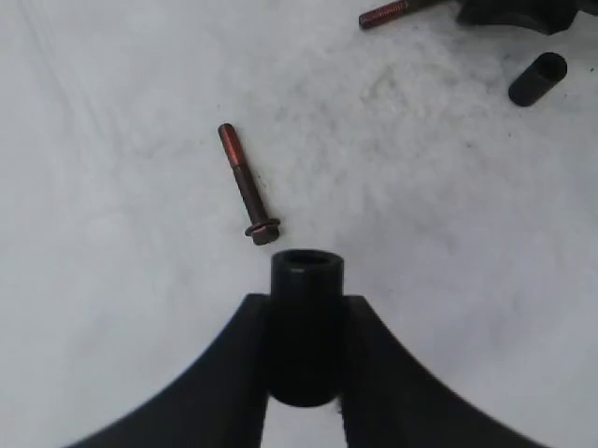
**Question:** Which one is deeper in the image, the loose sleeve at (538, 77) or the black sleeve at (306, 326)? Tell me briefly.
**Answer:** The loose sleeve is the more distant one.

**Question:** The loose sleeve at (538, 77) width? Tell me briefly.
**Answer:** I'd put it at 1.7 centimeters.

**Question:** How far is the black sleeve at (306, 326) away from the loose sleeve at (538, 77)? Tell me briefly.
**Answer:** roughly 21.9 centimeters

